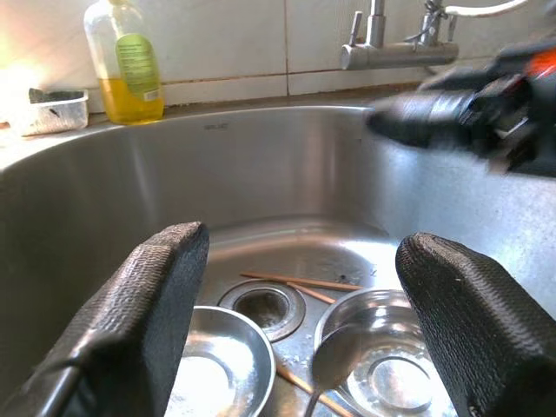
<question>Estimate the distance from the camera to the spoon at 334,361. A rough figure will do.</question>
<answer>Maybe 324 mm.</answer>
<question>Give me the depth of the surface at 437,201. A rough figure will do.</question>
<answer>Its depth is about 395 mm.</answer>
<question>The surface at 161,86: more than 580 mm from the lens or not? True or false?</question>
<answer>False</answer>
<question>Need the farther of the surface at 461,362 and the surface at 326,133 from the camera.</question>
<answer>It would be the surface at 326,133.</answer>
